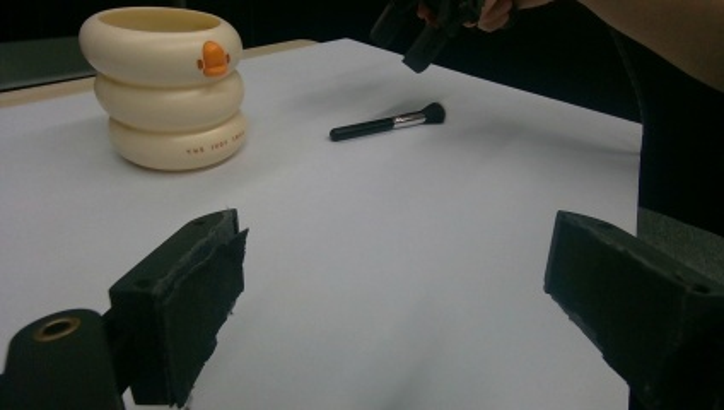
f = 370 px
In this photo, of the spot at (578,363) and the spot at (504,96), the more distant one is the spot at (504,96).
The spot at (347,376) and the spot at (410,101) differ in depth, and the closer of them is the spot at (347,376).
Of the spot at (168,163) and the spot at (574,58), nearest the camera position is the spot at (168,163).
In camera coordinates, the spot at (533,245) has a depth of 27.2 cm.
